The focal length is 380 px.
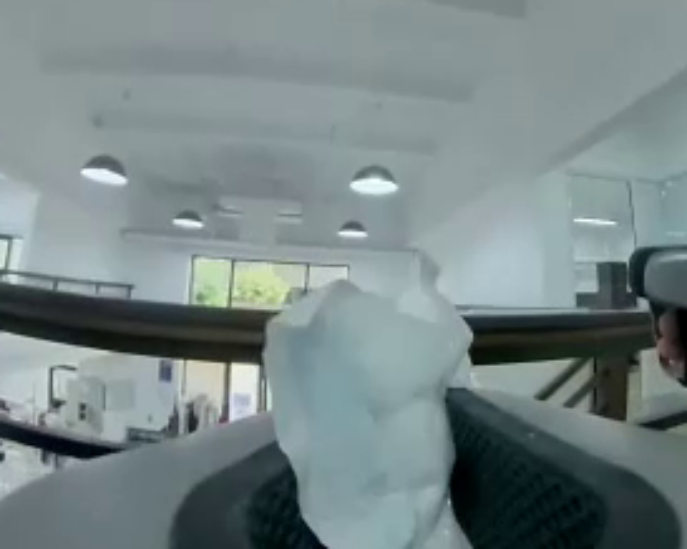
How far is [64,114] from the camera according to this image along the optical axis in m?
5.112

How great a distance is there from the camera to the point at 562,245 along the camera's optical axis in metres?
3.824

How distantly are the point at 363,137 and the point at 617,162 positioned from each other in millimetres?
3724

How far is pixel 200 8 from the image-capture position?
3471 mm

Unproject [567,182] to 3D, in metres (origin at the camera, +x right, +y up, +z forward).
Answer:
(2.594, 1.026, 3.839)

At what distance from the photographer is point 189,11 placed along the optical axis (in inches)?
138.11

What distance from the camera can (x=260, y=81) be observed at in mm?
4621

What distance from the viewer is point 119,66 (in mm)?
4328

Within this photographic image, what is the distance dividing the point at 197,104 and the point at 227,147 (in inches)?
38.23

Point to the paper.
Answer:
(361, 414)

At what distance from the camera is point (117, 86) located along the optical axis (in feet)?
15.271

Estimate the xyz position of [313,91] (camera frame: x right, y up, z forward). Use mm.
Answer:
(-466, 2430, 4775)

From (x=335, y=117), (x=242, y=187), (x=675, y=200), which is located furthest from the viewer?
(x=242, y=187)

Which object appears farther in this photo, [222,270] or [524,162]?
[222,270]

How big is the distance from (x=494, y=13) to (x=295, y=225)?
5108 mm

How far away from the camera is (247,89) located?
477.9 cm

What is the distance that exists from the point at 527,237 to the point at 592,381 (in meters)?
2.073

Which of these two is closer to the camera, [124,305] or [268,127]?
[124,305]
